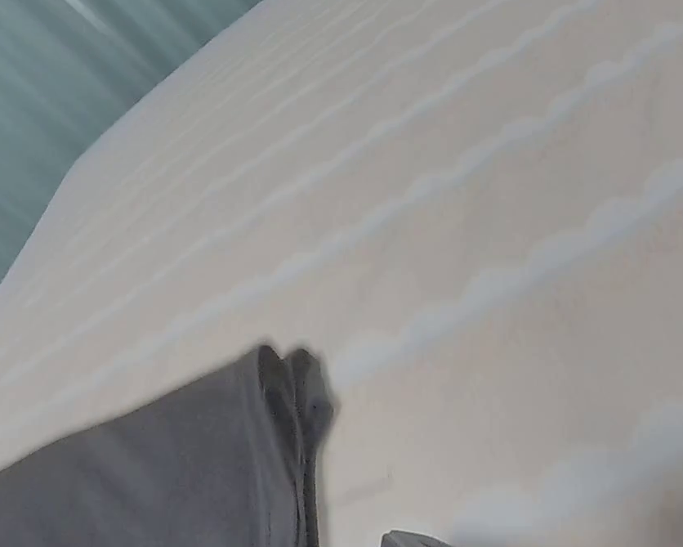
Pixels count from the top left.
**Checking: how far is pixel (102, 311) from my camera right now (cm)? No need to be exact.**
32 centimeters.

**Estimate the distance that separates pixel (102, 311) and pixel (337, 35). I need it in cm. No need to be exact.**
Around 39 centimeters.

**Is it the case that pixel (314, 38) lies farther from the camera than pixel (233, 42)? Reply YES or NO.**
NO.

